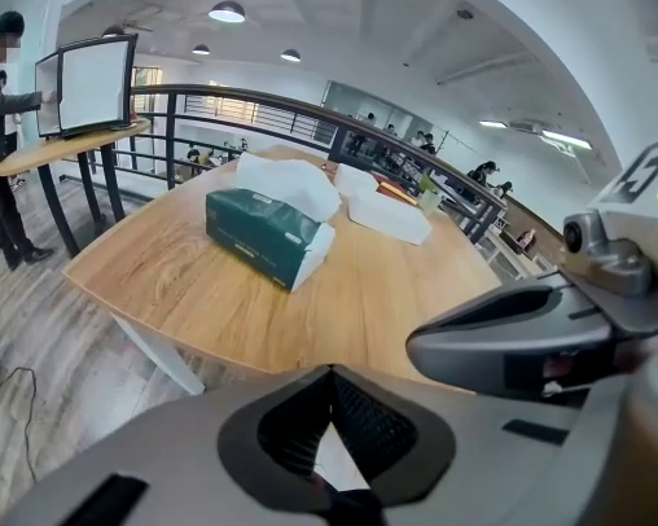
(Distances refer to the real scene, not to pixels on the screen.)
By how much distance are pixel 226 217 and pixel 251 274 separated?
0.269 feet

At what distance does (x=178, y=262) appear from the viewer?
22.3cm

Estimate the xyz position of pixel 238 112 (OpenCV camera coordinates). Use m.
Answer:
(-2.612, -4.415, 4.609)

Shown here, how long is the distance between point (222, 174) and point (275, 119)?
581.1cm

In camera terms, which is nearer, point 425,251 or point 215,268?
point 215,268

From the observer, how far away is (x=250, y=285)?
0.786 ft

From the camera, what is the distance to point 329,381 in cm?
9.7

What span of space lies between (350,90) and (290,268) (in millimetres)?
6693

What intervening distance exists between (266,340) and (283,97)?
1342 millimetres

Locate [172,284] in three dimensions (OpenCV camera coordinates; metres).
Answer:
(-0.189, 0.024, 0.199)

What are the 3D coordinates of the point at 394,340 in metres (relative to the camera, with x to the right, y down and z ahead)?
(0.090, 0.106, 0.249)

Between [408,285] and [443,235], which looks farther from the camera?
[443,235]

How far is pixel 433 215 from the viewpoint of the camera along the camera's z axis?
0.82 meters

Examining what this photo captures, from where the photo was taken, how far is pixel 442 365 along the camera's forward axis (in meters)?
0.09

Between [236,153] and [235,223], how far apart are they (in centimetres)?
132.2

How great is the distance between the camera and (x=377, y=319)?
267mm

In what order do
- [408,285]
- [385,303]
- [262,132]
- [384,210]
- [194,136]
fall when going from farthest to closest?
[194,136]
[262,132]
[384,210]
[408,285]
[385,303]

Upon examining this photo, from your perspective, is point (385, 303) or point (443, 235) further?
point (443, 235)

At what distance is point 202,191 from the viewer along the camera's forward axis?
36.4cm

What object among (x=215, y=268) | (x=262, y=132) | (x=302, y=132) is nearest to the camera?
(x=215, y=268)

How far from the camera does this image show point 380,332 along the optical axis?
0.25m

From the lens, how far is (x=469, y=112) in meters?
4.09

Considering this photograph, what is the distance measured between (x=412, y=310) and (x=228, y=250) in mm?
306
